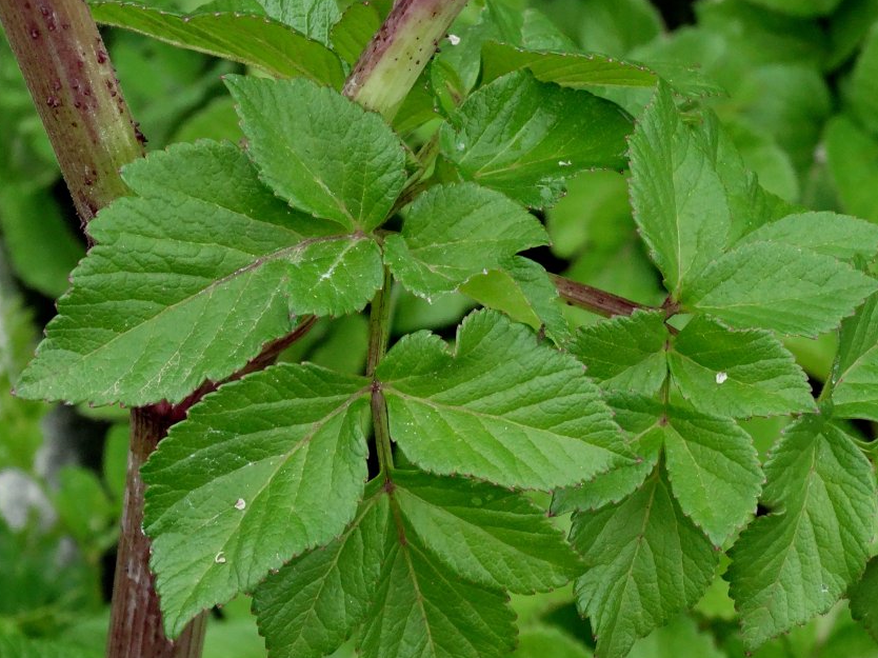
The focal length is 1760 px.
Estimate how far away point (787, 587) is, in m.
0.469
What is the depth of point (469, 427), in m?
0.455
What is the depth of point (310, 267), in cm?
45.3
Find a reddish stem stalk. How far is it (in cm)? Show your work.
Location: (595, 298)
Edges: (551, 280), (649, 310)
Size in pixels = sqrt((649 - 551)^2 + (310 - 280)^2) = 102 px
True size ≈ 2.8 cm
Depth = focal length * true size / size in pixels = 1760 * 2.8 / 102 = 48.3 cm
